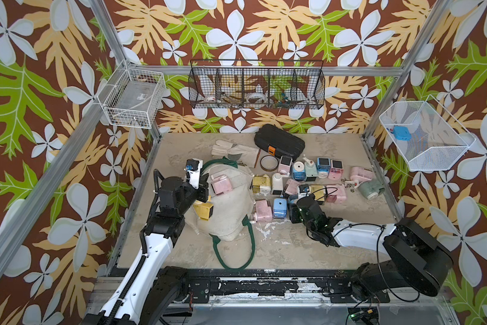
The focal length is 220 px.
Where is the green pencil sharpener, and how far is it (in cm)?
(311, 175), 99.7 cm
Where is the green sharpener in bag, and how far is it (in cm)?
(371, 189), 96.1 cm
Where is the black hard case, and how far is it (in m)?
(278, 141), 1.129 m
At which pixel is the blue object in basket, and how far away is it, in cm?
(400, 132), 87.6 cm
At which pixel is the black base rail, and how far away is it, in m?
(234, 285), 0.774 m
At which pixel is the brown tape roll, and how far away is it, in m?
(268, 163), 1.111 m
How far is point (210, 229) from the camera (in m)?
0.876
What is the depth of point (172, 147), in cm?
119.8
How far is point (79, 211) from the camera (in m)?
0.698
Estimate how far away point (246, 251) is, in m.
0.844
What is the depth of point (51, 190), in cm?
56.0
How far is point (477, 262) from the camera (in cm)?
64.7
